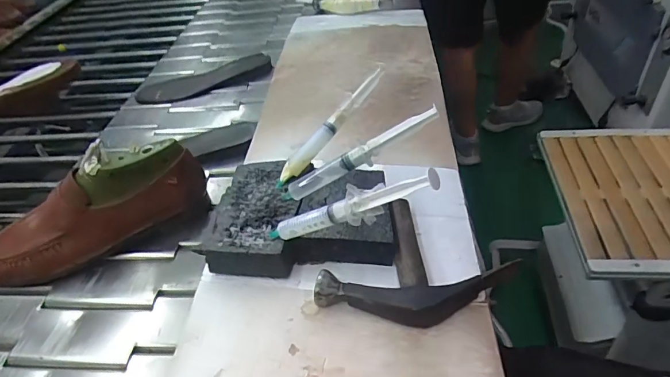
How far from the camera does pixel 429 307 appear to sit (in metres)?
0.336

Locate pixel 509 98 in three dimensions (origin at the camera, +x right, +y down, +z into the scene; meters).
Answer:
(0.948, -0.489, 2.392)

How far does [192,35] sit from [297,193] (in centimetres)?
77.3

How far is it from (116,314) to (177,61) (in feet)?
2.091

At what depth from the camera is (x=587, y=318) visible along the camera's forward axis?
936 millimetres

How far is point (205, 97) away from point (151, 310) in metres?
0.446

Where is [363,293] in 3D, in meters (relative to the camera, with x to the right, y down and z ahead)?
(0.023, 0.084, 0.354)

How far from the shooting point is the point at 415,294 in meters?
0.342

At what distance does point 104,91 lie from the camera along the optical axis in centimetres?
87.7

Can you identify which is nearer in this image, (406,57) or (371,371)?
(371,371)

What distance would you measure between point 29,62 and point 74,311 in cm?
81.1

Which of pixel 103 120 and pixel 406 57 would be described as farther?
pixel 103 120

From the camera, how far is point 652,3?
3.945ft

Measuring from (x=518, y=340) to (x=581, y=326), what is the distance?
15.6 centimetres

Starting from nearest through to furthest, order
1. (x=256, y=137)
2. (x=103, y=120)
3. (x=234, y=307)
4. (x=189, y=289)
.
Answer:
(x=234, y=307), (x=189, y=289), (x=256, y=137), (x=103, y=120)

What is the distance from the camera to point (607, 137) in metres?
0.928

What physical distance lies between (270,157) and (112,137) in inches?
12.61

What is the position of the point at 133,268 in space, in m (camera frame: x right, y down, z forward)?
(-0.238, 0.095, 0.521)

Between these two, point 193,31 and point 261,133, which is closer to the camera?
point 261,133

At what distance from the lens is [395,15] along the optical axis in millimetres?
835

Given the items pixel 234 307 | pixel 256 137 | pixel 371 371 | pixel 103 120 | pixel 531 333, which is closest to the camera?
pixel 371 371

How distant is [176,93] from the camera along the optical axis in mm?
806

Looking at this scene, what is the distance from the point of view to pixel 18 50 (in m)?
1.043
